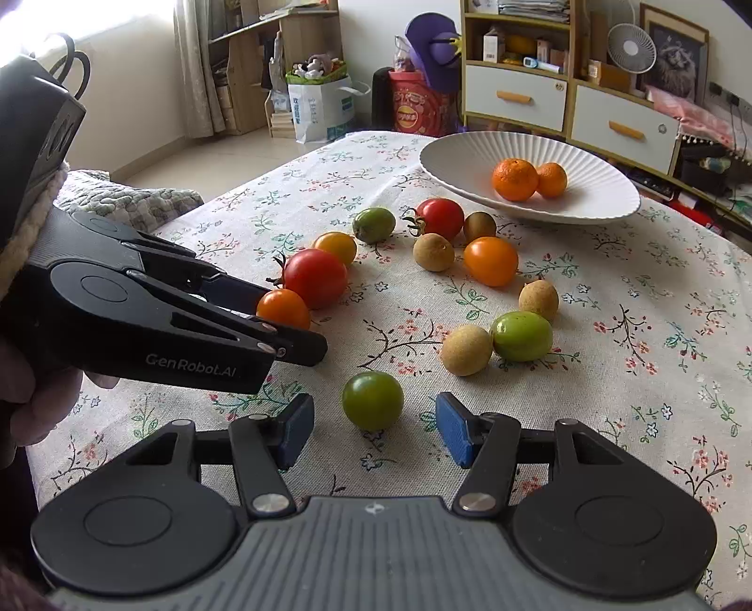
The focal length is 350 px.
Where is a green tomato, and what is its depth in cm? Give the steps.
Pixel: (372, 395)
Edge pixels: (342, 401), (403, 401)
Size in pixels = 403 - 342 = 61 px
Actual size: about 2.7 cm
Distance from the camera = focal length * actual size / size in pixels = 350 * 2.7 / 61 = 15.5 cm
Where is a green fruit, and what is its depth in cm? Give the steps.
Pixel: (374, 223)
Edge pixels: (353, 231), (394, 217)
Size in pixels = sqrt((394 - 353)^2 + (231 - 217)^2) = 43 px
Actual size: about 3.4 cm
Distance from the camera = focal length * actual size / size in pixels = 350 * 3.4 / 43 = 27.7 cm
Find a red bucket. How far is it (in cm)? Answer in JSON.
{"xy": [421, 109], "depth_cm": 120.6}
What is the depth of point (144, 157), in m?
1.714
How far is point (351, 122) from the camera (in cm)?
153.7
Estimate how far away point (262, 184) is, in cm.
38.2
